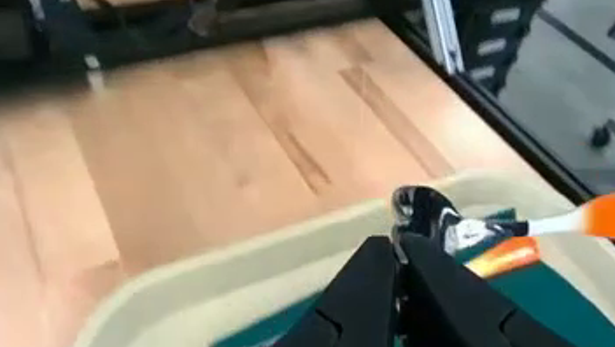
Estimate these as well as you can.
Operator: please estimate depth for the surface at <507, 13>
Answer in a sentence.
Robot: The camera sees the surface at <507, 13> at a depth of 67.6 cm.
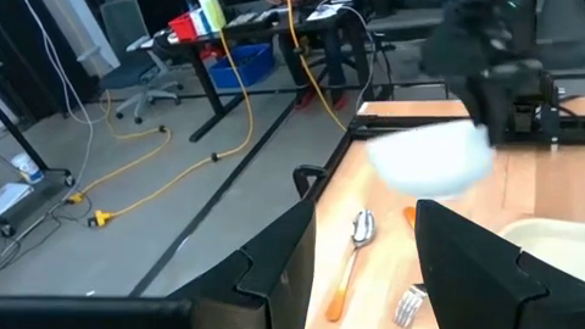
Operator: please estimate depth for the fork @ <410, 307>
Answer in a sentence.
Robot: The camera sees the fork @ <410, 307> at a depth of 53.1 cm.
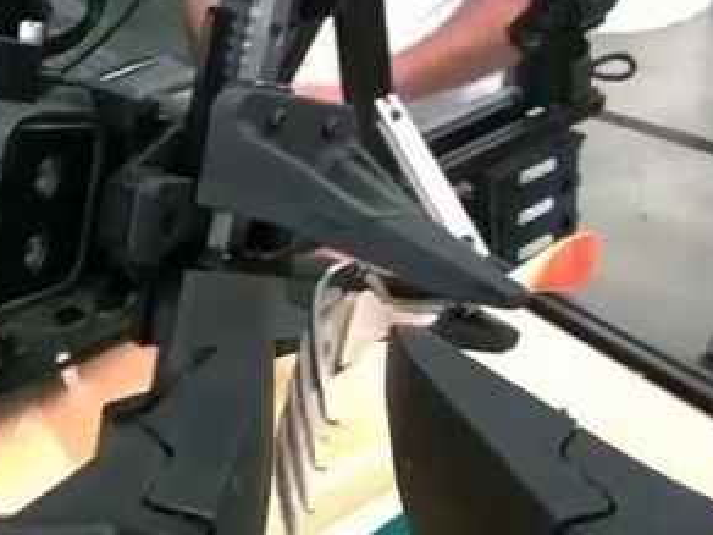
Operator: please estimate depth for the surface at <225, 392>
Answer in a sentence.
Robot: The camera sees the surface at <225, 392> at a depth of 8.5 cm.
